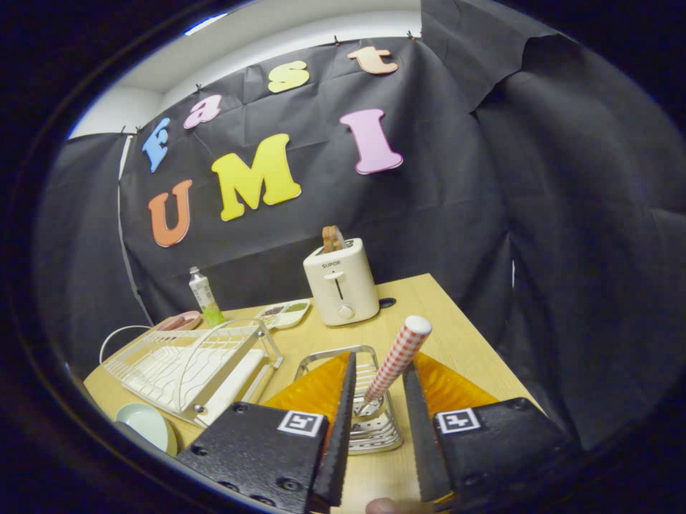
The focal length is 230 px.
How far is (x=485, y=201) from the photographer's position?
0.696m

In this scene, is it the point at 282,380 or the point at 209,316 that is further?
the point at 209,316

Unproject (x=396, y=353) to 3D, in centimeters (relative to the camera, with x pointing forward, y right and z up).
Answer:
(10.0, 2.5, -5.3)

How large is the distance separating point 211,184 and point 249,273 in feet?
1.519

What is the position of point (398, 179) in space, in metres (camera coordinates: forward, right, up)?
(0.750, 0.186, 0.315)

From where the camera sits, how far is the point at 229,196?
814 mm

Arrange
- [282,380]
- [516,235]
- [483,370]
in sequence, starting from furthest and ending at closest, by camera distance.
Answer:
1. [516,235]
2. [282,380]
3. [483,370]

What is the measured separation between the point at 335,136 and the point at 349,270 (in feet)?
2.093

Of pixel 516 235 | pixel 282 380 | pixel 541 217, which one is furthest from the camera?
pixel 516 235

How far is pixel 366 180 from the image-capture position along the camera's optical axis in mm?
761

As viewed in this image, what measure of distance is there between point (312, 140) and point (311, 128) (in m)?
0.073

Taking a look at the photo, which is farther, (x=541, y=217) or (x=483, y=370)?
(x=541, y=217)

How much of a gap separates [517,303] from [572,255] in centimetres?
40.4

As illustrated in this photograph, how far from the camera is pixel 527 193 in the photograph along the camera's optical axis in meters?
0.517

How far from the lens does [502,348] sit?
31.17 inches

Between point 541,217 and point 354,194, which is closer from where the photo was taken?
point 541,217

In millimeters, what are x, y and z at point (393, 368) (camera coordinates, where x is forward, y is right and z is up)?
(106, 24, -68)

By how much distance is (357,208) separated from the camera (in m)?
0.778

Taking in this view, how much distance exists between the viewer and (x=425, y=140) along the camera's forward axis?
0.714 metres

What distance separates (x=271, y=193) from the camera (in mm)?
803

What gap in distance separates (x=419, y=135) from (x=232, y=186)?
0.755 m

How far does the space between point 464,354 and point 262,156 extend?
37.09 inches

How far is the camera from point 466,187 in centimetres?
70.4
